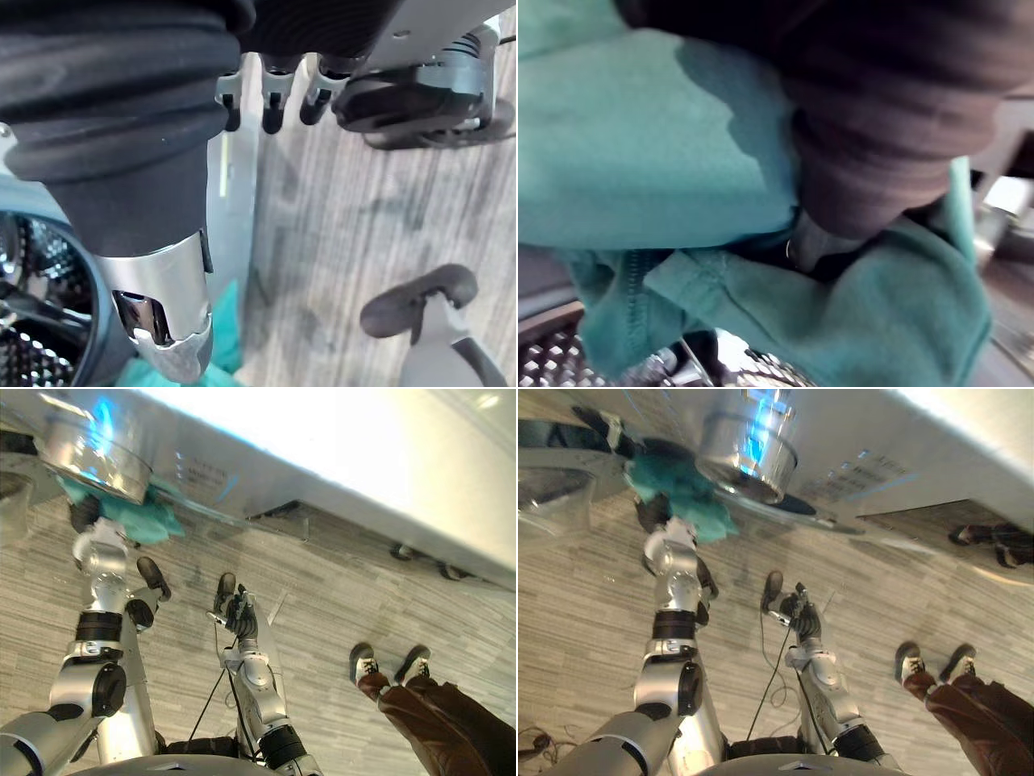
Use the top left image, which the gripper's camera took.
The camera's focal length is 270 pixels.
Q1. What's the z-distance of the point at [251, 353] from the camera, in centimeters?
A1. 57.1 centimeters or so.

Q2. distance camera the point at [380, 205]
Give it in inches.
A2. Maybe 18.2 inches.

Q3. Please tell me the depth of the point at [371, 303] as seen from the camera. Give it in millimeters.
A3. 477 millimeters.

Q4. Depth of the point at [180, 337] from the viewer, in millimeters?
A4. Approximately 66 millimeters.

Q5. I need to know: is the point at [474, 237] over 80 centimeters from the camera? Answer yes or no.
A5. No

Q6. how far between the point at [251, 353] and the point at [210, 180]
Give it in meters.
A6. It's about 0.402 meters.

